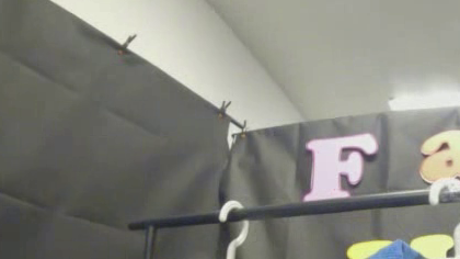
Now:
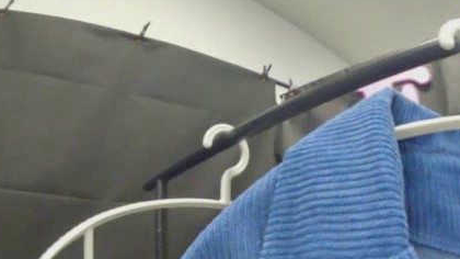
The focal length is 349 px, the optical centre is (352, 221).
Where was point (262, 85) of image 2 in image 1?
[218, 120]
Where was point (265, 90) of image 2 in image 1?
[220, 126]
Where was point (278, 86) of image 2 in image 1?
[232, 124]
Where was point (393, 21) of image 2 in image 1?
[348, 74]
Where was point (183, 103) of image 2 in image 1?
[145, 127]
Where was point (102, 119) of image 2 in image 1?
[71, 127]
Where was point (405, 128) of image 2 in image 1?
out of view
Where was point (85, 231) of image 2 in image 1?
out of view
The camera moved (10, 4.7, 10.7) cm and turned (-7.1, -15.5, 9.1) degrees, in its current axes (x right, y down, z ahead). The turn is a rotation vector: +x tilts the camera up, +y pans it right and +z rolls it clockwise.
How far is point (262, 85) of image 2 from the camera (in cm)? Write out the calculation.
In image 1: (218, 120)
Lens distortion: too large to triangulate
Estimated depth ~ 143.5 cm
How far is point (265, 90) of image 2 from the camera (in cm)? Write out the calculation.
In image 1: (220, 126)
Lens distortion: too large to triangulate
Estimated depth ~ 144.0 cm
